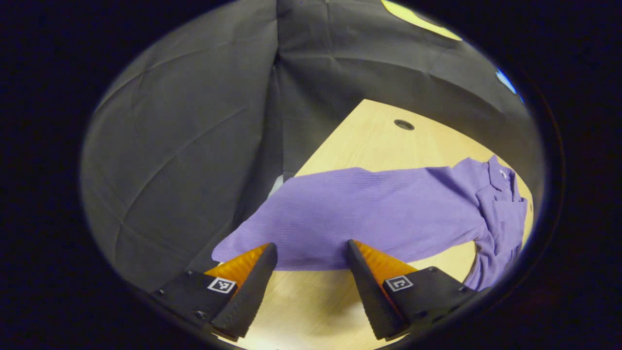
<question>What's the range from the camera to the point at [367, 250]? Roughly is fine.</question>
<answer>12 centimeters</answer>
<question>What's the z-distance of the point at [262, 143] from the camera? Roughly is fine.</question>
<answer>73 centimeters</answer>
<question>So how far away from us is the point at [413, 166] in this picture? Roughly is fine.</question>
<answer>24 centimeters</answer>
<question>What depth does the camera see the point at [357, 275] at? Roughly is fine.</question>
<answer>10 centimeters</answer>
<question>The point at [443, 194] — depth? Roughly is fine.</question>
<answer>19 centimeters</answer>
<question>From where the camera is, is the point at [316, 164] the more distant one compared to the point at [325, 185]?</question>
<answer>yes</answer>
